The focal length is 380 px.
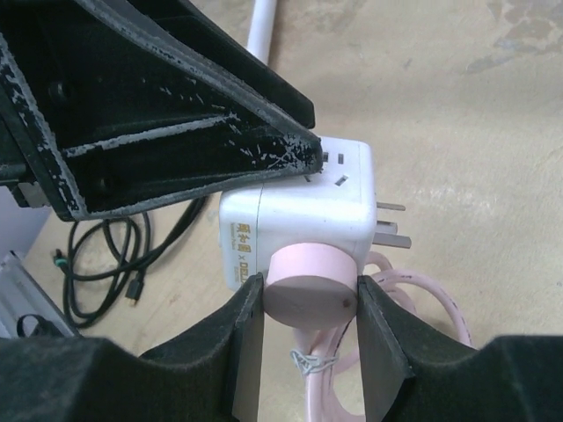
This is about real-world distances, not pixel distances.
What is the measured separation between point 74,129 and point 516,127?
25.9 cm

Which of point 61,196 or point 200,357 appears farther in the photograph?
point 61,196

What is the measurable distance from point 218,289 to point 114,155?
0.802 feet

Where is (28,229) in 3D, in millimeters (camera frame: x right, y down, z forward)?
(-386, 28, 620)

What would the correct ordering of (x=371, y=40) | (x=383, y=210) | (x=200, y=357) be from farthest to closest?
(x=371, y=40)
(x=383, y=210)
(x=200, y=357)

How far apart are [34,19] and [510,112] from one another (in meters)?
0.270

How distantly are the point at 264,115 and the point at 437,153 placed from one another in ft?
0.653

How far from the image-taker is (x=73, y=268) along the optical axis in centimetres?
50.2

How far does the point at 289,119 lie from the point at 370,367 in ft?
0.252

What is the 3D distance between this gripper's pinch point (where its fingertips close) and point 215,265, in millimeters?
228

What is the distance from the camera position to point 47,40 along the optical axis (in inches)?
4.10

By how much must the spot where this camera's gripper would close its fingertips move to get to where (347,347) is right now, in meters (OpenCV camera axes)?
(0.034, 0.068, 0.117)

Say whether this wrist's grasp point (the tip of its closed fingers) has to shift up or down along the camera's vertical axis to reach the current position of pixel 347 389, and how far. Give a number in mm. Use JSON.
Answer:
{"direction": "down", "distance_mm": 89}

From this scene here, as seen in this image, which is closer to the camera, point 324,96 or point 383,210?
point 383,210

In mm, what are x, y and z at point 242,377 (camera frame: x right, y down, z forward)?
(-9, 38, 88)

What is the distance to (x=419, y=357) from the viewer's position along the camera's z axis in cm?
6.6

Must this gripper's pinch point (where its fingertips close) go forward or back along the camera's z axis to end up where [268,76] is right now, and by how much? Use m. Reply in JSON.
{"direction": "forward", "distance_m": 0.028}

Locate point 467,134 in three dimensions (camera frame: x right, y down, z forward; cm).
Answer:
(13.5, -5.5, 26.6)

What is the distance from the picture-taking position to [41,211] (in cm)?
61.9

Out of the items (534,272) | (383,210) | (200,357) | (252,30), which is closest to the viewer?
(200,357)

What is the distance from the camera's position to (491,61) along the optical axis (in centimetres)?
27.7

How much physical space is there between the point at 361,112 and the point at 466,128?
95 mm

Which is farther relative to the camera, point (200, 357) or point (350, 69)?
point (350, 69)

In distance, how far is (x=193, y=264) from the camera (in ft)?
1.247

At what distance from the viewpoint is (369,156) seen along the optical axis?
0.541 ft

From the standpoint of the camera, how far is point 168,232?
1.380 ft

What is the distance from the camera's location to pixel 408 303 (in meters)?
0.241
